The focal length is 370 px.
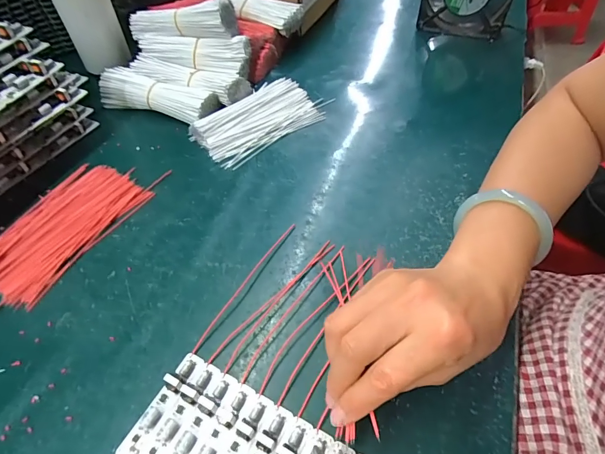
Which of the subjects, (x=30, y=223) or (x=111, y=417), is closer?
(x=111, y=417)

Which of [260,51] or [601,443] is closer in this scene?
[601,443]

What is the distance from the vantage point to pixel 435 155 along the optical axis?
40.3 centimetres

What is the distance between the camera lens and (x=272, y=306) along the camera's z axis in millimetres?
299

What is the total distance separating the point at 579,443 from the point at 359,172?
27.8 centimetres

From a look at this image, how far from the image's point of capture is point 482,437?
238 millimetres

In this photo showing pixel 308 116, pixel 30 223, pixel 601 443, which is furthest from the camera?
pixel 308 116

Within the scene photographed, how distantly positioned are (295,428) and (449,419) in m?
0.101

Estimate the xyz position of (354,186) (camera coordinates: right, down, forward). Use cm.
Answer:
(5.3, -4.1, 38.1)

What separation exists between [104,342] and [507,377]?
29.5cm

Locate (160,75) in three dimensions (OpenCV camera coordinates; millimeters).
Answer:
(-175, -187, 462)

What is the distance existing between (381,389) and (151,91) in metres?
0.409

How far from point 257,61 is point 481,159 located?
11.90 inches

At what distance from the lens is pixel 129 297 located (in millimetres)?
305

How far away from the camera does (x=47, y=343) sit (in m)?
0.281

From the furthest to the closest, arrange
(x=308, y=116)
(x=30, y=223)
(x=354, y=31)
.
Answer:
(x=354, y=31)
(x=308, y=116)
(x=30, y=223)

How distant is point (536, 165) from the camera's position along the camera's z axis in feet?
1.009

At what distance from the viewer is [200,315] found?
29.5 cm

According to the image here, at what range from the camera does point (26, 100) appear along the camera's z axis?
35.0 cm

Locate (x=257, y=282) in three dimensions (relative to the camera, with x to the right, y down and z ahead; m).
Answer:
(-0.038, 0.046, 0.313)

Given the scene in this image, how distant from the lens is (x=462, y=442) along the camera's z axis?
23.7cm

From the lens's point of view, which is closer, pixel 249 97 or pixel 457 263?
pixel 457 263

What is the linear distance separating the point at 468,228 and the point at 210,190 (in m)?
0.242
